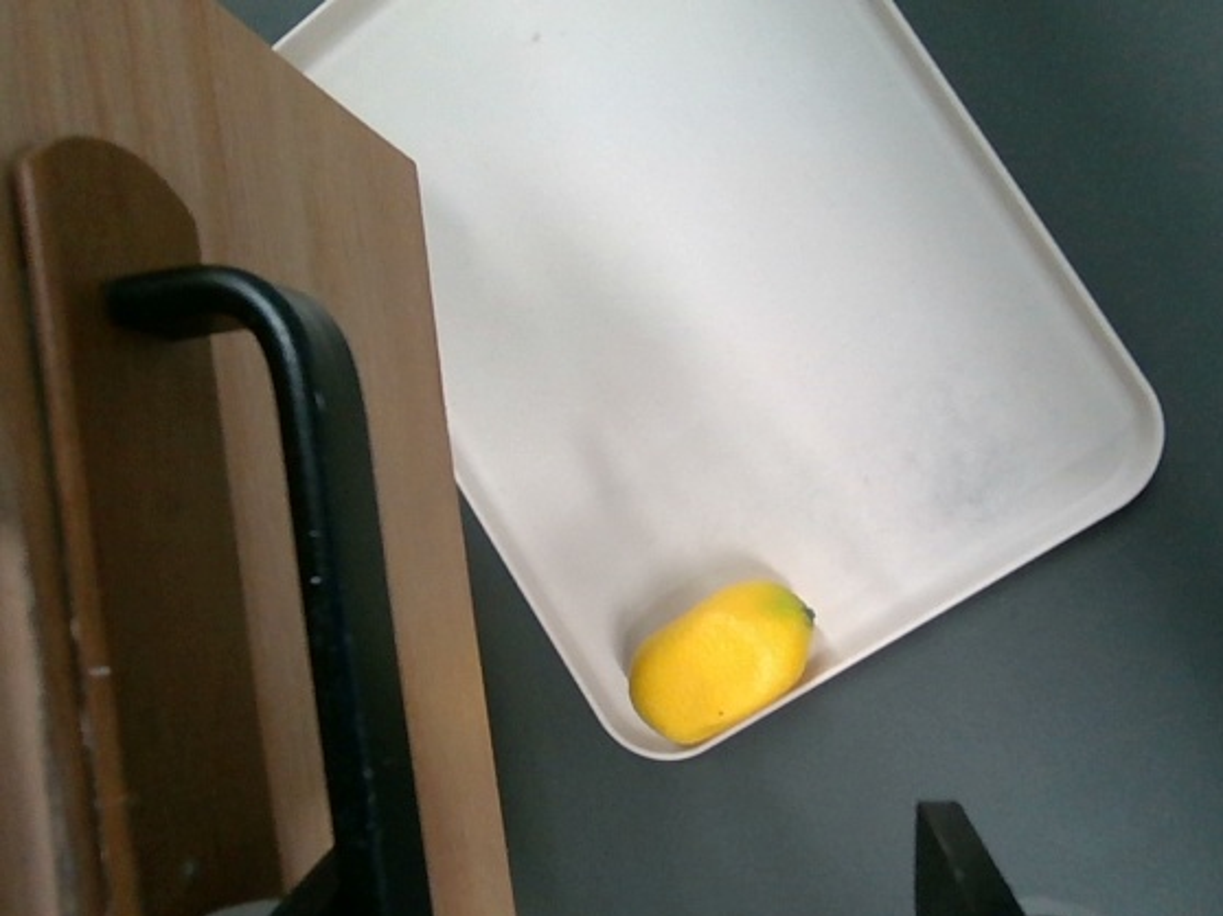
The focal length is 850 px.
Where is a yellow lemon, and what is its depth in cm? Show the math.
Position in the image: (724, 662)
Edge pixels: (641, 714), (806, 607)
Span in the image = sqrt((806 - 641)**2 + (714 - 607)**2) = 197 px
Physical span ~ 8.0 cm
Distance = focal length * physical span / span in the image = 850 * 8.0 / 197 = 34.5 cm
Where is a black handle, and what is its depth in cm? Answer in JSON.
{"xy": [327, 570], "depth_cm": 11.5}
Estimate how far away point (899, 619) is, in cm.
35.9
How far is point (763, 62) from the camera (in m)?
0.359
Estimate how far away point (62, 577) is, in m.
0.117
